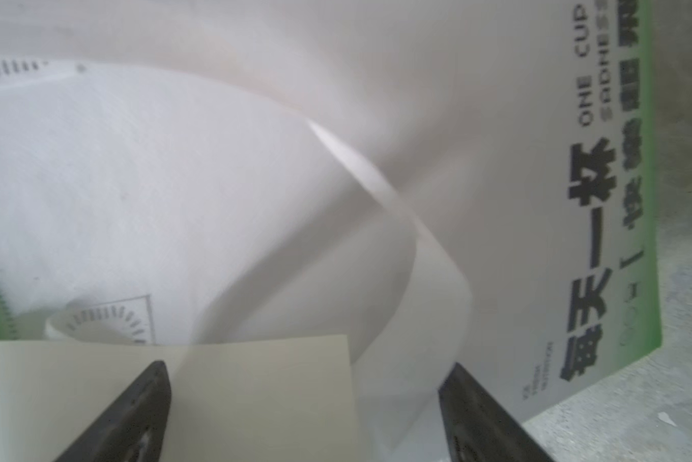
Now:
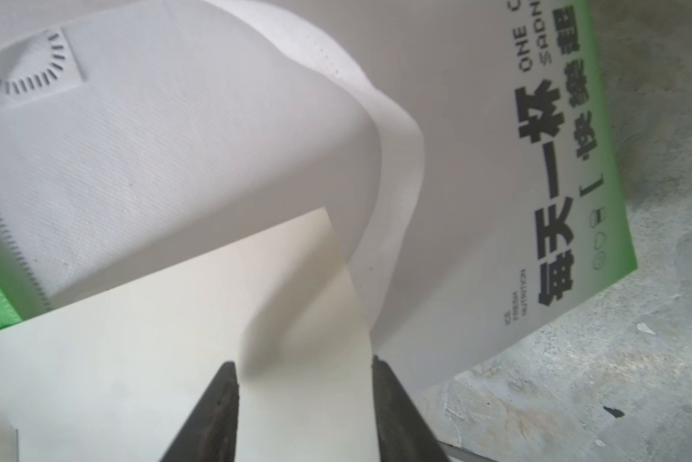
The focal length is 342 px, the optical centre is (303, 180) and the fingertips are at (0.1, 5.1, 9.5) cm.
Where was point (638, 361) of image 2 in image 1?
[655, 450]
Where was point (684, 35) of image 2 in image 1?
out of view
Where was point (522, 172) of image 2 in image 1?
[564, 236]
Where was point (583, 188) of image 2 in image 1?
[623, 260]
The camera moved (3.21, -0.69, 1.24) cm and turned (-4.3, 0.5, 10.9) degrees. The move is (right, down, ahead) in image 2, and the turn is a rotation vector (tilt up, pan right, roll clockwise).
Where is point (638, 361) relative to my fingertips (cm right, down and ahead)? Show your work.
Match in image 1: (655, 450)
Lens distortion: small
Without the rotation = (655, 450) rotated by (4.3, -0.5, -10.9) degrees = (673, 343)
Disparity in x = 673 - 638 = 35 px
Pixels from centre = 673 - 303 = 370 px
Depth = (focal length * move right - pixels from centre * move ahead) / disparity = (342 * 3.21 - 370 * 1.24) / 35 = (1097.82 - 458.8) / 35 = 639.02 / 35 = 18.3 cm
Right of the camera: about 18.1 cm
Down from the camera: about 9.0 cm
From the fingertips = (right, down, depth) - fingertips = (18.1, 9.0, 18.3) - (0.1, 5.1, 9.5) = (18.0, 3.9, 8.8) cm
Between the fingers? no
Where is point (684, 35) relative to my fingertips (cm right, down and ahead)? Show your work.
Match in image 1: out of view, so can't triangulate
Estimated depth: about 15.8 cm
Right of the camera: about 17.6 cm
Down from the camera: about -6.3 cm
From the fingertips = (right, down, depth) - fingertips = (17.6, -6.3, 15.8) - (0.1, 5.1, 9.5) = (17.5, -11.4, 6.3) cm
Between the fingers? no
